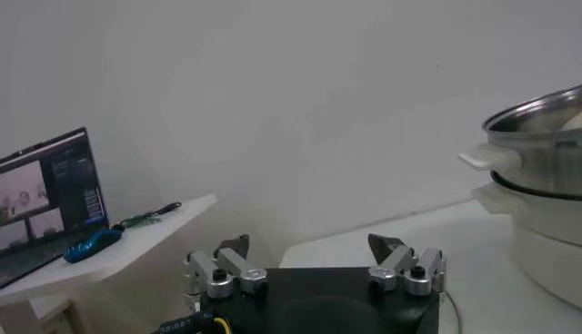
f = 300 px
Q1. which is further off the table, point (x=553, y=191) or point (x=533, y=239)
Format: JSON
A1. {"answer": "point (x=553, y=191)"}

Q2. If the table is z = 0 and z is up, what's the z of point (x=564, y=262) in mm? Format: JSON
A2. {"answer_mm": 65}

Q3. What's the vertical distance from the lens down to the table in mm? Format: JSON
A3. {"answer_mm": 312}

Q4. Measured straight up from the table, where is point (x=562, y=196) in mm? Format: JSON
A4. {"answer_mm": 148}

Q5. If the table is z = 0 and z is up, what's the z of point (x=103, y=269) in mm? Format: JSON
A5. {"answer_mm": 204}

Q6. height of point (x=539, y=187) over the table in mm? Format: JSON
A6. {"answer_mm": 155}

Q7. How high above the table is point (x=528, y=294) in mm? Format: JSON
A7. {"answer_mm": 0}

